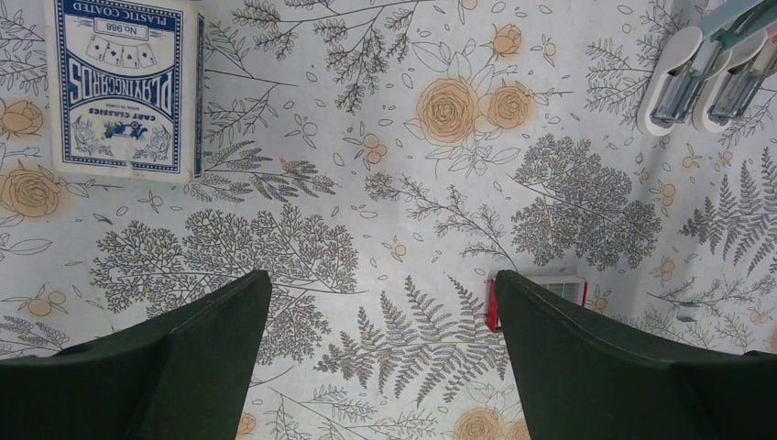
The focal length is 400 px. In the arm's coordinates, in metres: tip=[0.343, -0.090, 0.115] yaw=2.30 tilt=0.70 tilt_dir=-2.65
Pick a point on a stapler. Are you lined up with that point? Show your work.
Stapler: at (700, 60)
Going straight down, the gripper lands at: (354, 221)
Error right in the picture ≈ 0.217 m
Error up in the picture ≈ 0.101 m
Picture right, in the arm's axes = (cos(yaw), sin(yaw)) = (cos(2.30), sin(2.30)) = (-0.666, 0.746)
Picture up, in the arm's axes = (-sin(yaw), cos(yaw)) = (-0.746, -0.666)
Move = error right × picture right + error up × picture up = 0.217 × (-0.666, 0.746) + 0.101 × (-0.746, -0.666) = (-0.220, 0.095) m
New position = tip + move = (0.343, -0.090) + (-0.220, 0.095) = (0.123, 0.005) m
Distance to move = √((-0.220)² + 0.095²) = 0.240 m
Lined up (within 0.02 m)? 0.240 ≥ 0.02, so no
